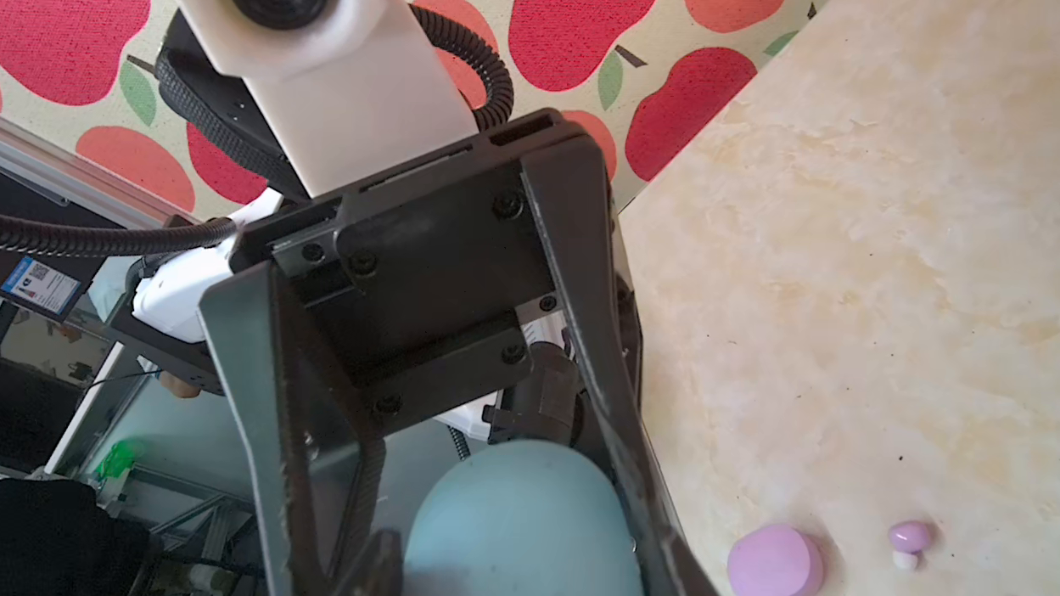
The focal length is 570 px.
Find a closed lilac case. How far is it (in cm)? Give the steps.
Pixel: (774, 565)
Endpoints: (728, 577), (823, 556)
Apparent span = sqrt((823 - 728)^2 + (577 - 556)^2) = 97 px
Real span: about 6.2 cm
Distance = focal length * real span / apparent span = 570 * 6.2 / 97 = 36.4 cm
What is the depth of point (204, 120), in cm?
18.6
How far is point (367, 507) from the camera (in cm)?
13.0
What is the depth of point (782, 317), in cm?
47.4
